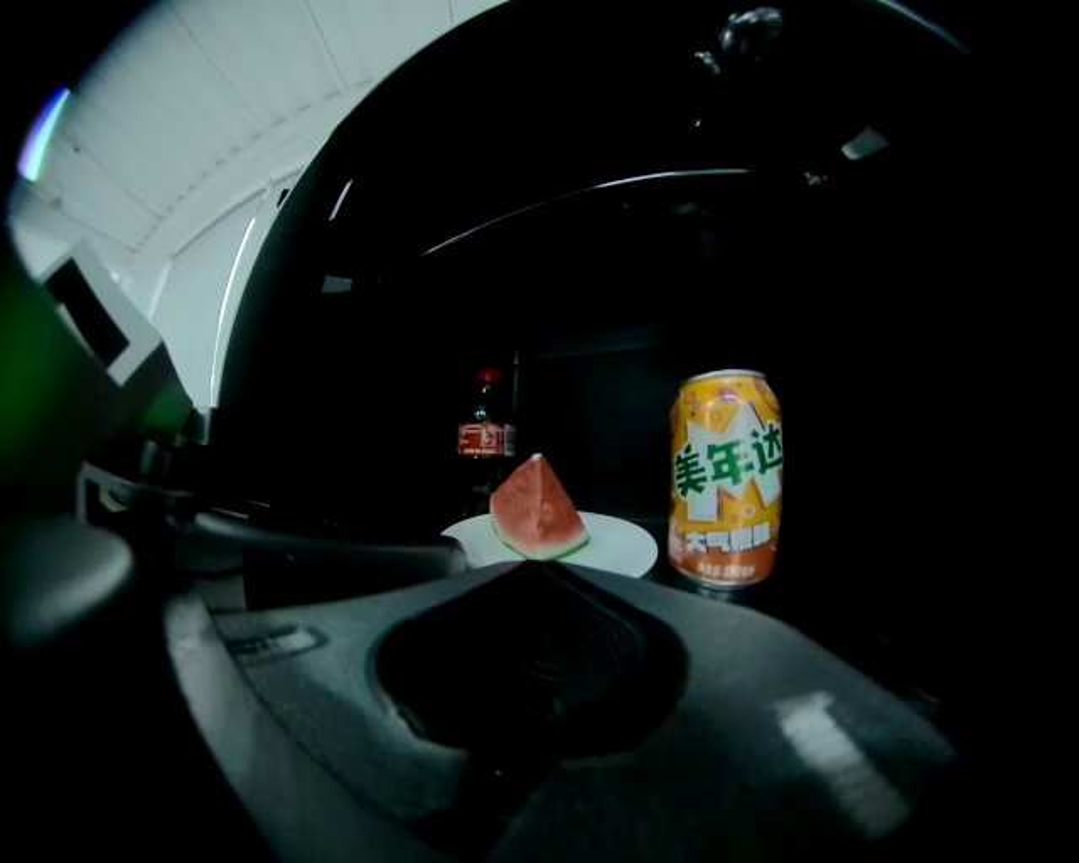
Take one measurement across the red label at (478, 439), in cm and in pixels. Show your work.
True size ~ 5.1 cm
Edges: (459, 439), (513, 439)
Apparent size = 513 - 459 = 54 px
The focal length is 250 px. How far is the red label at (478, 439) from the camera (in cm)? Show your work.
Distance from the camera = focal length * true size / apparent size = 250 * 5.1 / 54 = 23.6 cm
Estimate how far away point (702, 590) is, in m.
0.11
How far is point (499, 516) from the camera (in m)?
0.16
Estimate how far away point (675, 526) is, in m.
0.13
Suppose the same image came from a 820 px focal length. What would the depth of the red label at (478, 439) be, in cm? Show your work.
Distance from the camera = focal length * true size / apparent size = 820 * 5.1 / 54 = 77.4 cm
